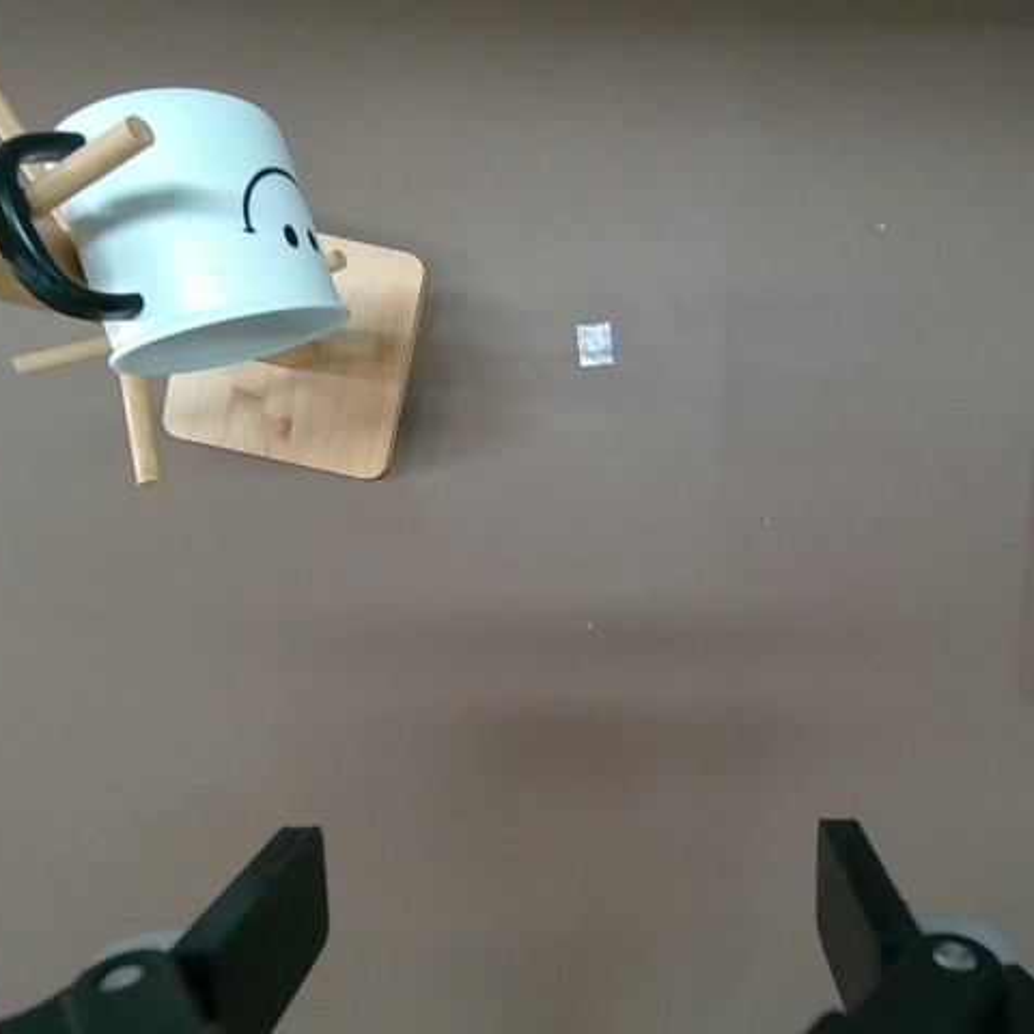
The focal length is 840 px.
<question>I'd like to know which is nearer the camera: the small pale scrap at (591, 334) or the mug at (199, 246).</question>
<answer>mug</answer>
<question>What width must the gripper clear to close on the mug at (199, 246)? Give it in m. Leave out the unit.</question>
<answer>0.105</answer>
